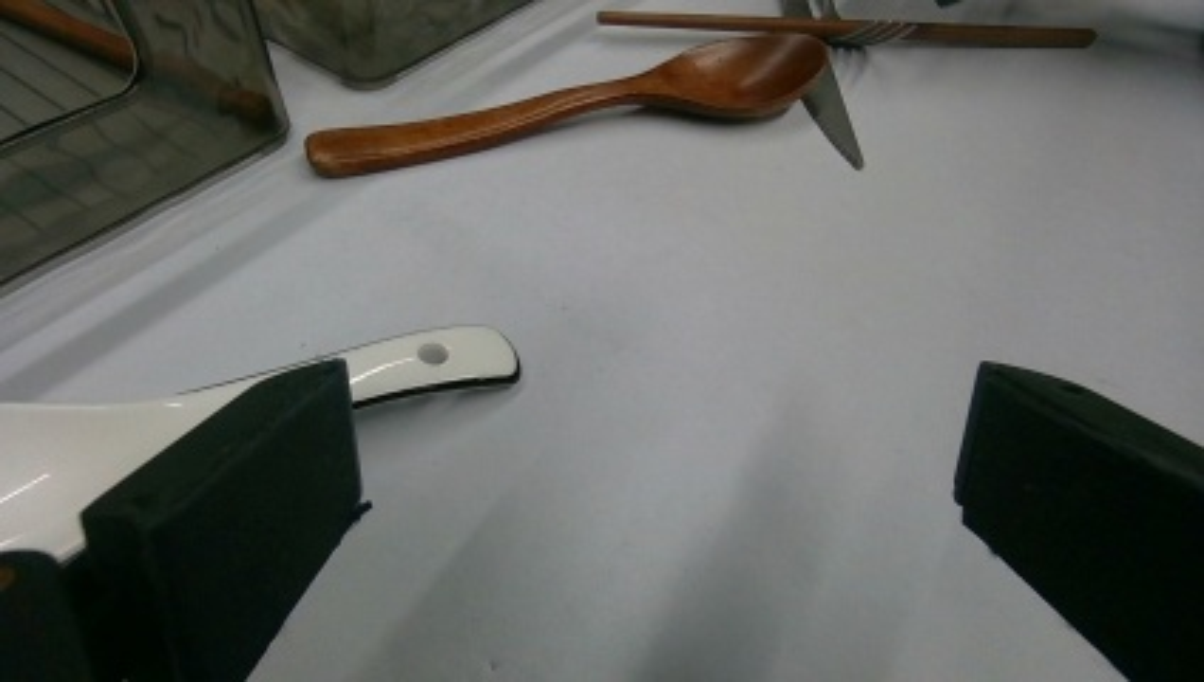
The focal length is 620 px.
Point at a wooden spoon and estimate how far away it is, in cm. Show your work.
Pixel: (734, 78)
Edge pixels: (308, 140), (826, 66)
Size in pixels = √((826 − 308)² + (140 − 66)²) = 523 px
Actual size ≈ 17.5 cm
Depth = focal length × actual size ÷ size in pixels = 620 × 17.5 ÷ 523 = 20.7 cm
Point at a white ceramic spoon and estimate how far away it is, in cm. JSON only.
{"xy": [72, 447], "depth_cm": 11.3}
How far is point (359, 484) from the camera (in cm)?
8.3
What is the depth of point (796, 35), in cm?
22.1
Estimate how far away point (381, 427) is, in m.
0.134
